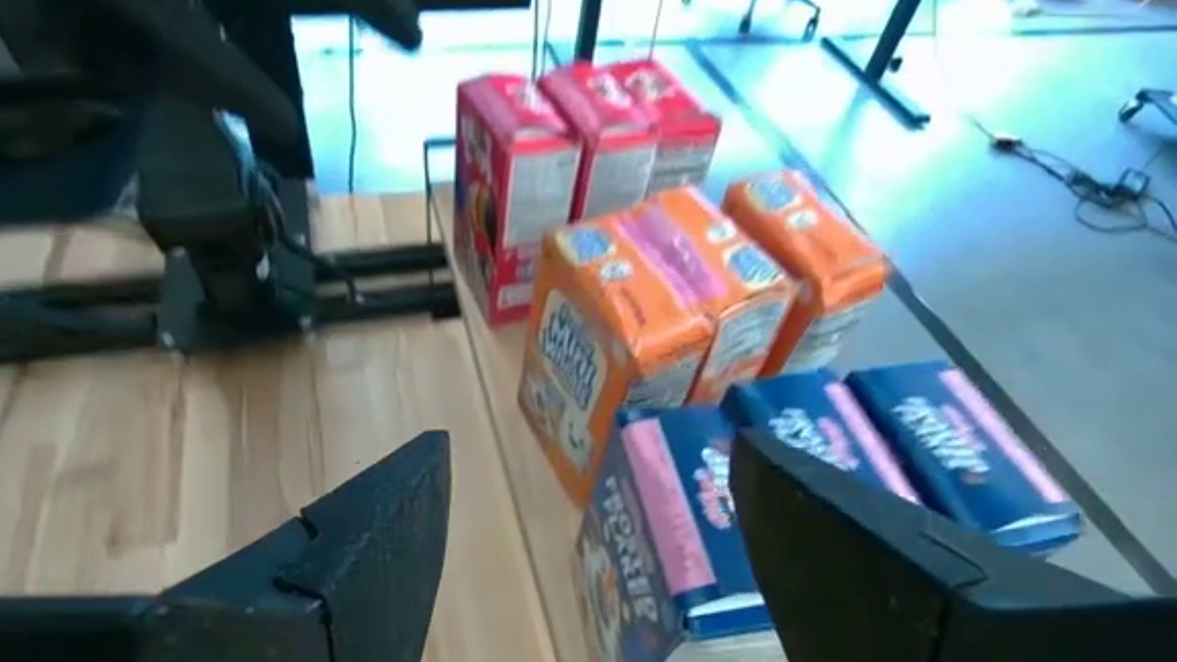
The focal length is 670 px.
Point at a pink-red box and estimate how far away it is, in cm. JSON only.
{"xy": [515, 144], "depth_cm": 31.8}
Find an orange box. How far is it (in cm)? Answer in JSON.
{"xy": [838, 266], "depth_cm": 27.5}
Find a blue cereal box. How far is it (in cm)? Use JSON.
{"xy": [983, 483], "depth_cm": 20.9}
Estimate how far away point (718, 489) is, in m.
0.197
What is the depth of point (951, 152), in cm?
265.2
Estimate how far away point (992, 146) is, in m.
2.715
